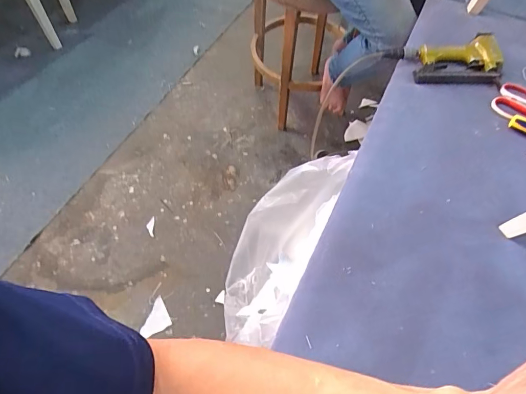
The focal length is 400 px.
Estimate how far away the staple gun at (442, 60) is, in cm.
87.7
